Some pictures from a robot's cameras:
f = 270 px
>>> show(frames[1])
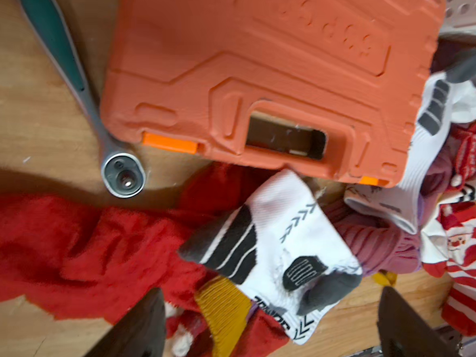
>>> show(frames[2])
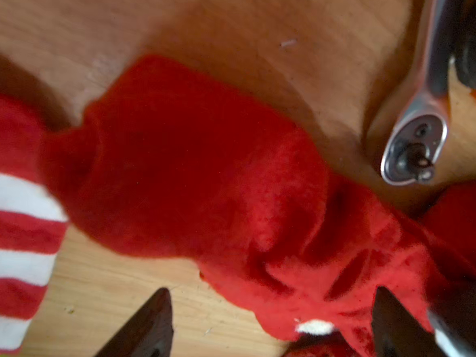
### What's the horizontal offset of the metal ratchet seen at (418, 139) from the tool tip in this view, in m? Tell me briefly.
Something like 0.053 metres to the right.

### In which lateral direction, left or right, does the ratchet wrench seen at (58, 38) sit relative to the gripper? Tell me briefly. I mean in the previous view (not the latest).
Left.

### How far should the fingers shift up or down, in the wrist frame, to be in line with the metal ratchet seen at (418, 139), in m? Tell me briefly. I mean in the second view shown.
0.046 metres up relative to the gripper axis.

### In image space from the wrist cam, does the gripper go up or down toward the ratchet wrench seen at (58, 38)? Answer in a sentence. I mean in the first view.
It's up.

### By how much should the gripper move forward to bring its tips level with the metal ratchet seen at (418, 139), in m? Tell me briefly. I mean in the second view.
Close to 0.026 metres.

